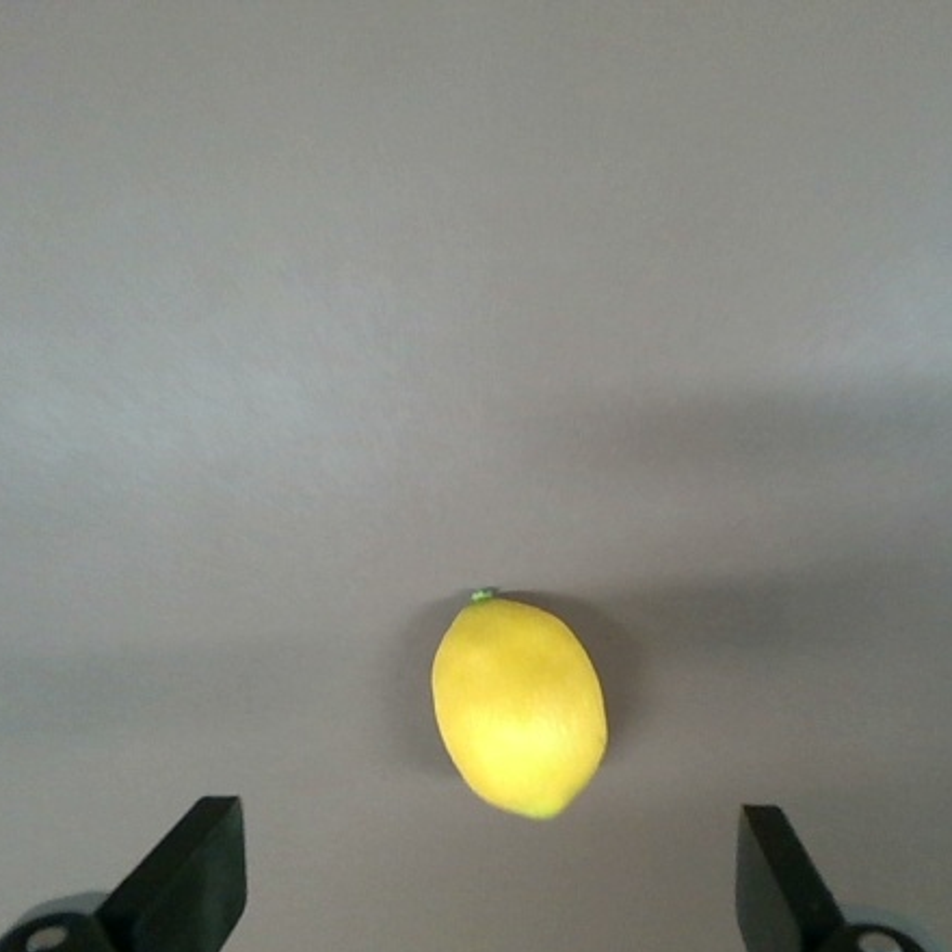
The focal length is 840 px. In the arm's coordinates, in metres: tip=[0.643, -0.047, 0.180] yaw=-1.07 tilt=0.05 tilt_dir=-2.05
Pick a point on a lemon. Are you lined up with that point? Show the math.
Lemon: at (518, 691)
Going straight down, the gripper lands at: (505, 662)
Offset right in the picture ≈ 0.004 m
Offset up in the picture ≈ -0.009 m
Picture right, in the arm's axes = (cos(yaw), sin(yaw)) = (cos(-1.07), sin(-1.07)) = (0.480, -0.877)
Picture up, in the arm's axes = (-sin(yaw), cos(yaw)) = (0.877, 0.480)
Move = offset right × picture right + offset up × picture up = 0.004 × (0.480, -0.877) + (-0.009) × (0.877, 0.480) = (-0.006, -0.008) m
Target = tip + move = (0.643, -0.047) + (-0.006, -0.008) = (0.637, -0.055) m
Length of the move = √((-0.006)² + (-0.008)²) = 0.010 m
Lined up (within 0.02 m)? 0.010 < 0.02, so yes
